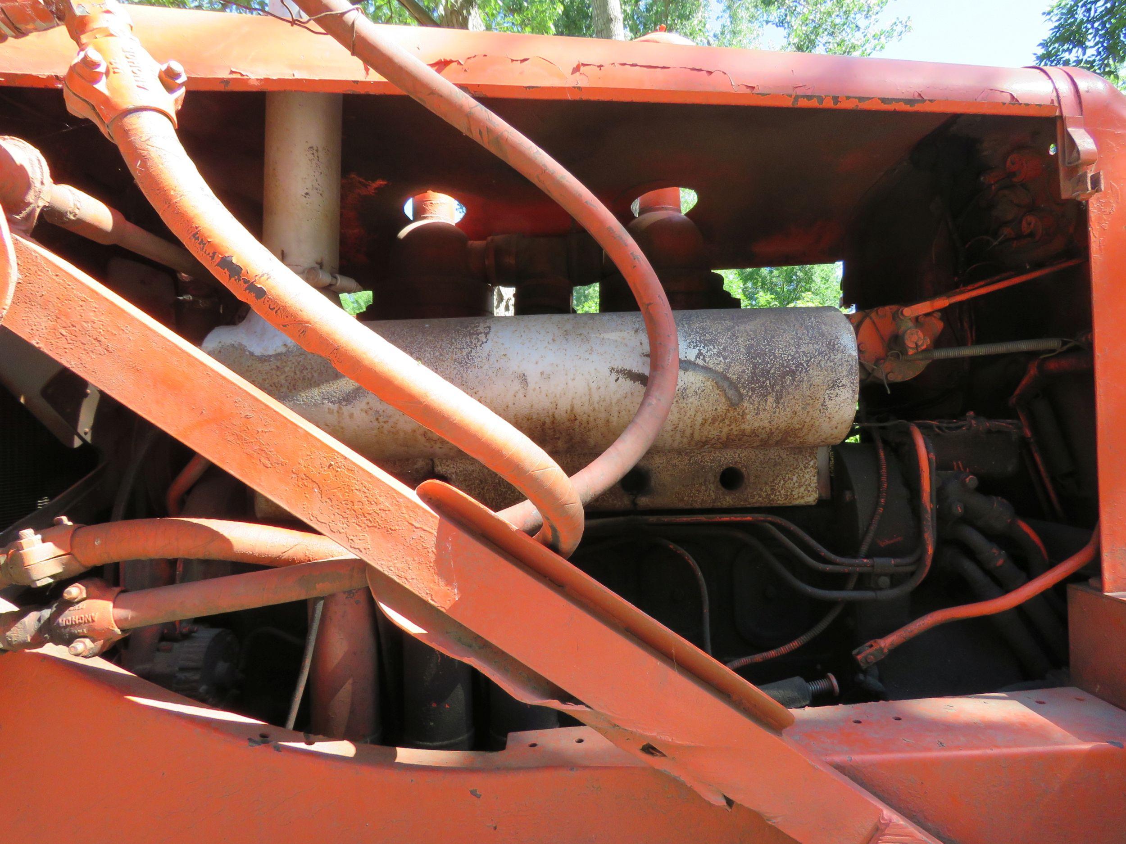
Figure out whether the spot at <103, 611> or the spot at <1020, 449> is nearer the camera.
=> the spot at <103, 611>
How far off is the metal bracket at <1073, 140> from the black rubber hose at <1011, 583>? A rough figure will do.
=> 25 in
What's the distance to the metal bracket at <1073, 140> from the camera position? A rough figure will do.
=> 39 in
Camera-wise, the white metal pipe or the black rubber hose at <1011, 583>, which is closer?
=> the white metal pipe
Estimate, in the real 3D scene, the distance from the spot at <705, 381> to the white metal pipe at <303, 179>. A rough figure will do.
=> 23 in
